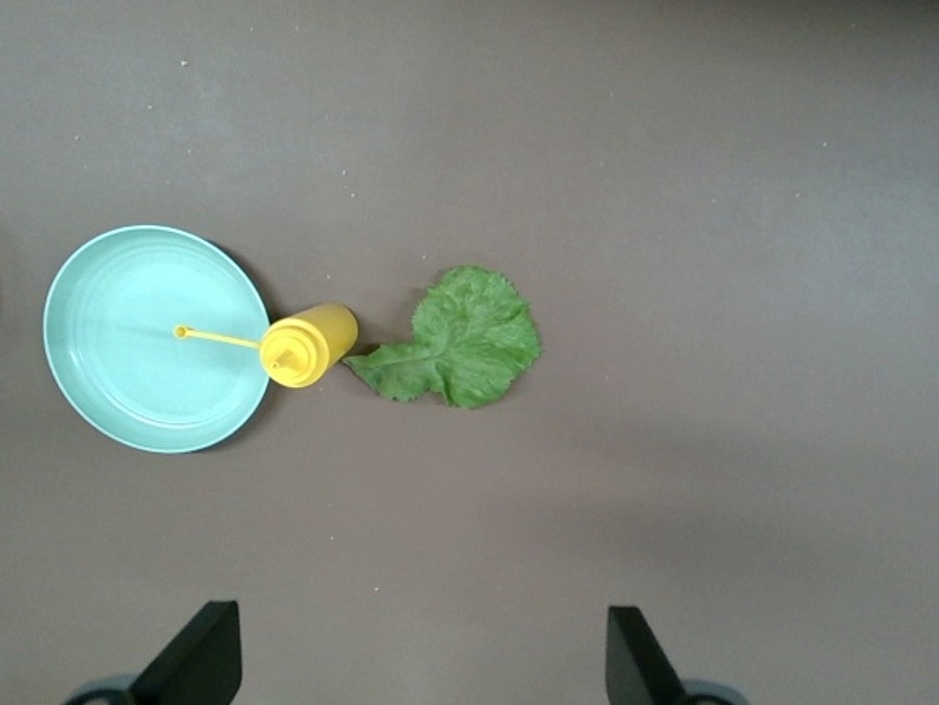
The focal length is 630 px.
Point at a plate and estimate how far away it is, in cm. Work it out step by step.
Location: (162, 393)
Endpoints: (156, 226), (156, 451)
Apparent size = 451 - 226 = 225 px
Actual size ~ 19.9 cm
Distance from the camera = focal length * actual size / apparent size = 630 * 19.9 / 225 = 55.7 cm
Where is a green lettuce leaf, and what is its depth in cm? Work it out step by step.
Location: (475, 336)
Endpoints: (397, 399), (518, 297)
Apparent size = sqrt((518 - 397)**2 + (399 - 297)**2) = 158 px
Actual size ~ 14.1 cm
Distance from the camera = focal length * actual size / apparent size = 630 * 14.1 / 158 = 56.2 cm
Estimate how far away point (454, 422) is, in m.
0.579
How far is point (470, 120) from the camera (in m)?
0.524
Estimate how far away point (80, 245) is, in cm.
54.7
